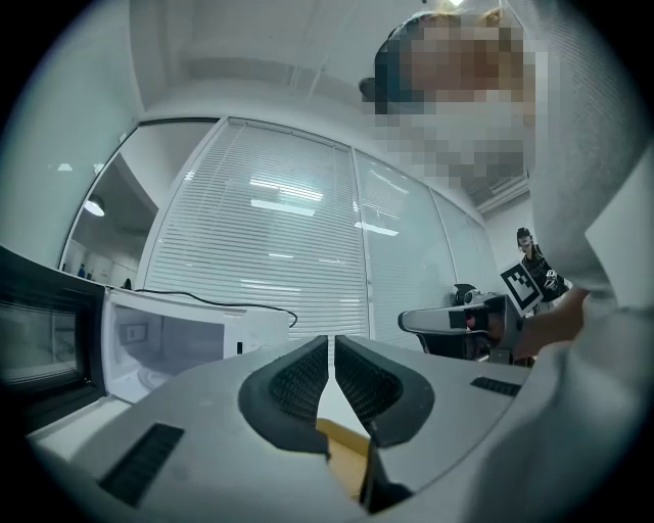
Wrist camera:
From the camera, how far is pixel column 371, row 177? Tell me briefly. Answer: 46.1 inches from the camera.
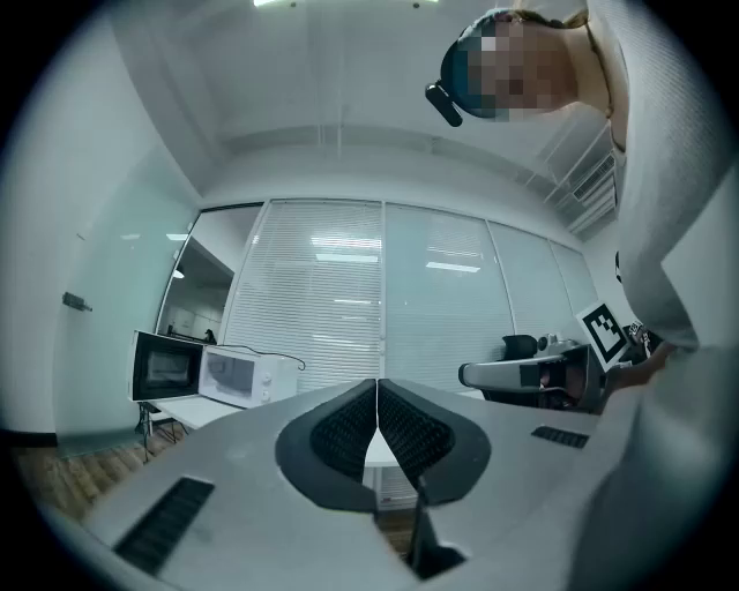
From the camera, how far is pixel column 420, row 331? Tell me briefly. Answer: 43.6 inches from the camera.
